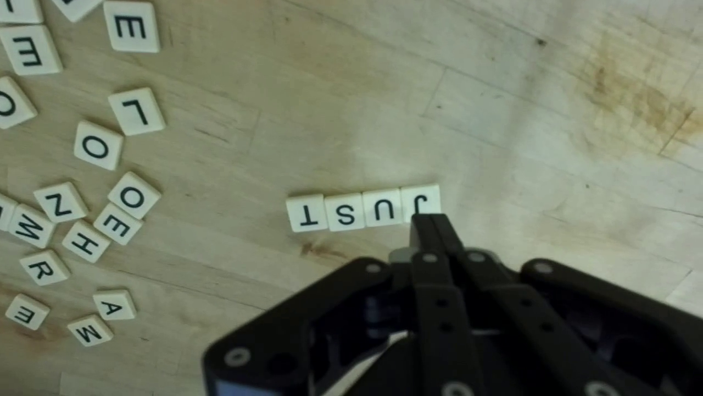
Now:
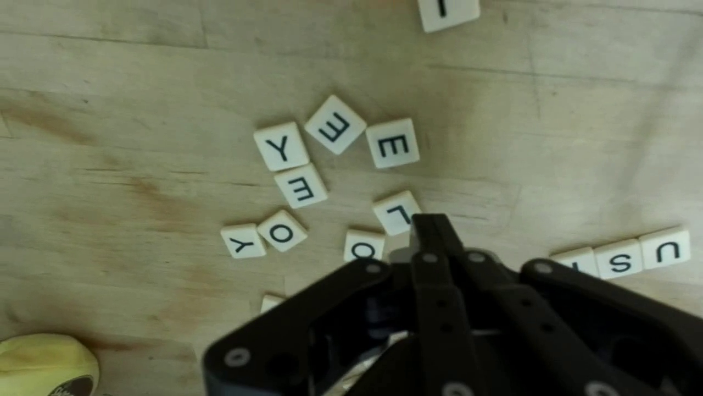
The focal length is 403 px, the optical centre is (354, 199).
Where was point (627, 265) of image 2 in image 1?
[351, 218]
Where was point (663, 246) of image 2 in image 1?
[379, 203]
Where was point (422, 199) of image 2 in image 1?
[163, 102]
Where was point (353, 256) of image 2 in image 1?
[87, 153]
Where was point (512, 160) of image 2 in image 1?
[251, 80]
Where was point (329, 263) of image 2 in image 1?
[62, 159]
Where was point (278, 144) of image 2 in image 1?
out of view
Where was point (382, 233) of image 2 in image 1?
[119, 132]
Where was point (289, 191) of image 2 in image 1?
[13, 51]
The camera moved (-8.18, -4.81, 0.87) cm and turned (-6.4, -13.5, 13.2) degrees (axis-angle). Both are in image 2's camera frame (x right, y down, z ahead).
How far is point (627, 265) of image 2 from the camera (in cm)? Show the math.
In image 1: (351, 218)
Lens distortion: small
Without the rotation = (351, 218) rotated by (6.4, 13.5, -13.2) degrees = (446, 162)
Disparity in x = 446 − 627 = -181 px
Pixels from centre = 446 − 354 = 92 px
Depth = (focal length × move right − pixels from centre × move ahead) / disparity = (403 × (-8.18) − 92 × 0.87) / (-181) = (-3296.54 − 80.04) / (-181) = -3376.58 / (-181) = 18.7 cm
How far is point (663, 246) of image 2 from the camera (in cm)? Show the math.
In image 1: (379, 203)
Lens distortion: small
Without the rotation = (379, 203) rotated by (6.4, 13.5, -13.2) degrees = (472, 140)
Disparity in x = 472 − 663 = -191 px
Pixels from centre = 472 − 354 = 118 px
Depth = (focal length × move right − pixels from centre × move ahead) / disparity = (403 × (-8.18) − 118 × 0.87) / (-191) = (-3296.54 − 102.66) / (-191) = -3399.2 / (-191) = 17.8 cm
